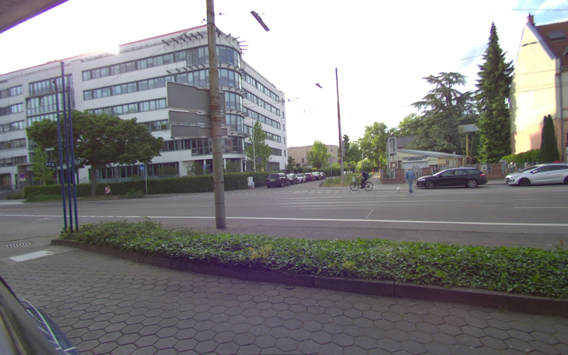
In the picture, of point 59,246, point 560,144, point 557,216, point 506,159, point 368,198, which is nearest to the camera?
point 59,246

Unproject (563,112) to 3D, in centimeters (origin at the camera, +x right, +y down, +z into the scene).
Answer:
(2516, -553, 2615)

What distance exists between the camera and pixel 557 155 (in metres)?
26.0

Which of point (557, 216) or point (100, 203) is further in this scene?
point (100, 203)

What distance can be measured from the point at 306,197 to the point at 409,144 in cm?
6524

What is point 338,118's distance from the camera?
3053 cm

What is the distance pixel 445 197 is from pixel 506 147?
31258 mm

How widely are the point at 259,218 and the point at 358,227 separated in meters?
4.29

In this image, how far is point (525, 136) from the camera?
3313 cm

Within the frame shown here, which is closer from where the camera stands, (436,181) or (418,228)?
(418,228)

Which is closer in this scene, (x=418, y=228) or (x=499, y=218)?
(x=418, y=228)

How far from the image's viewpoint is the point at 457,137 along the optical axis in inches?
2613

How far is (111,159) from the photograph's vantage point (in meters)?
30.8

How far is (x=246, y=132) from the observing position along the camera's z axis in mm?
52715

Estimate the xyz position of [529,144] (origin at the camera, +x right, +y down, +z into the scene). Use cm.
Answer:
(2753, -341, 3251)

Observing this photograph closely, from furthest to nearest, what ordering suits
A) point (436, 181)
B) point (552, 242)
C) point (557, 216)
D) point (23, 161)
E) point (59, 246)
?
point (23, 161)
point (436, 181)
point (557, 216)
point (59, 246)
point (552, 242)

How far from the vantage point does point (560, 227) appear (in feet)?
25.2

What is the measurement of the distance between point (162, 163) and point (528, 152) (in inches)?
1746

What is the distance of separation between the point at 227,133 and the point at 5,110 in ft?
220

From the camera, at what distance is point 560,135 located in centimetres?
2632

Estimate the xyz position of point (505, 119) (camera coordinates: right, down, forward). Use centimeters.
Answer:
(2887, -710, 3770)

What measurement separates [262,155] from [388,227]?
107ft

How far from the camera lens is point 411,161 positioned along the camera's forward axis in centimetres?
4220
